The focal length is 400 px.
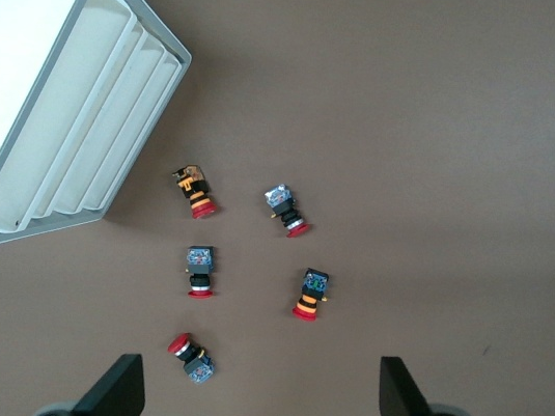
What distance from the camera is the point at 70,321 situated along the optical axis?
65.1cm

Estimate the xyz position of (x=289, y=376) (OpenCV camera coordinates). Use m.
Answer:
(0.021, 0.276, 0.645)

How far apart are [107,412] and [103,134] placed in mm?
449

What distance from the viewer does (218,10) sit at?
60.1cm

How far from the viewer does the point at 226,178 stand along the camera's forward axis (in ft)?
2.039

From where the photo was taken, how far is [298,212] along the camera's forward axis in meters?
0.621

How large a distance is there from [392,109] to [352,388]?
0.448m

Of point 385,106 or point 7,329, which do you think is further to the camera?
point 7,329

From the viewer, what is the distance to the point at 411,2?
0.591 m

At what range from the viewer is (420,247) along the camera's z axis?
0.620 meters

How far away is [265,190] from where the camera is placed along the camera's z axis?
2.036 feet

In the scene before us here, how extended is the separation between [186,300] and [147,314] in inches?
2.68

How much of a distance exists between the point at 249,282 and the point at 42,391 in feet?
1.314

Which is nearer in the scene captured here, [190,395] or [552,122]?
[552,122]

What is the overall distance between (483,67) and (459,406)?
0.537 m

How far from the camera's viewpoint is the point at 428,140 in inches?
23.86

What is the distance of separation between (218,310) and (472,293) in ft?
1.331

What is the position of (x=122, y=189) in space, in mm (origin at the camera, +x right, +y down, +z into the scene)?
(-239, -28, 629)

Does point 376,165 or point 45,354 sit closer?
point 376,165

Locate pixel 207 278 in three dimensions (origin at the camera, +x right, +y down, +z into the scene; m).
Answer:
(-0.107, 0.109, 0.617)

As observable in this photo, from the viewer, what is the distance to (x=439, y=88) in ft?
1.966
